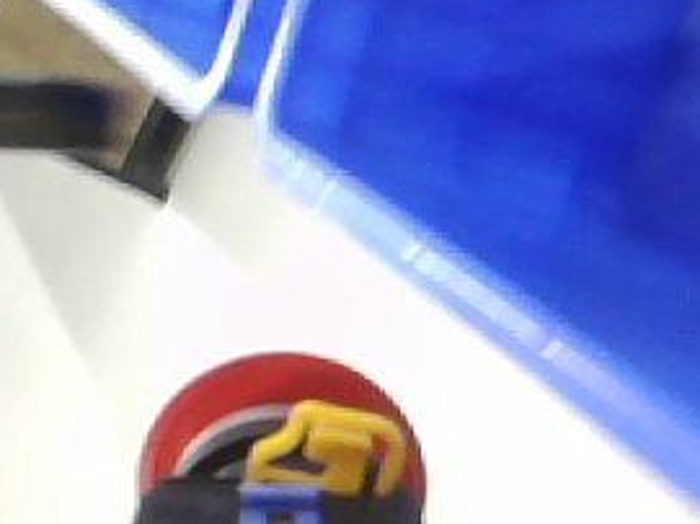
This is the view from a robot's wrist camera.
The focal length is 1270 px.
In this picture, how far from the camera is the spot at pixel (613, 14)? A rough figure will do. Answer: 51 cm
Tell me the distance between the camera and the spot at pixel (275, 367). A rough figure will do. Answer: 17 cm
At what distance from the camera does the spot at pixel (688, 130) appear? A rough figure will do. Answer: 51 cm
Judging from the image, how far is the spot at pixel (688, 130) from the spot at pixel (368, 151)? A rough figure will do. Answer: 13 cm
